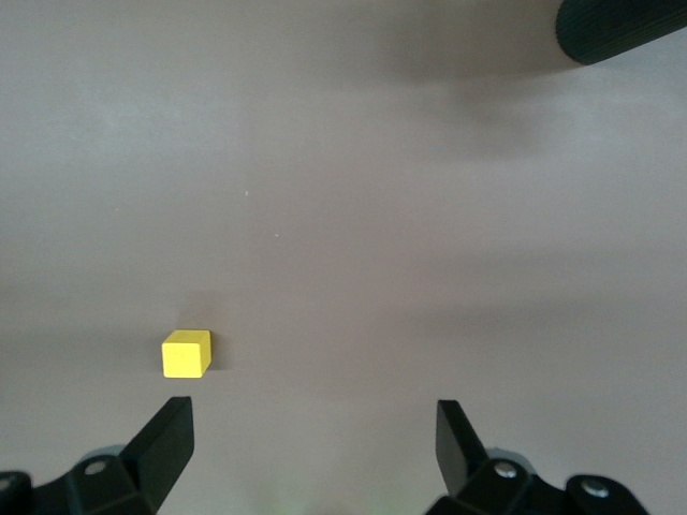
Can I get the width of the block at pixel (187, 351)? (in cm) 6.2 cm
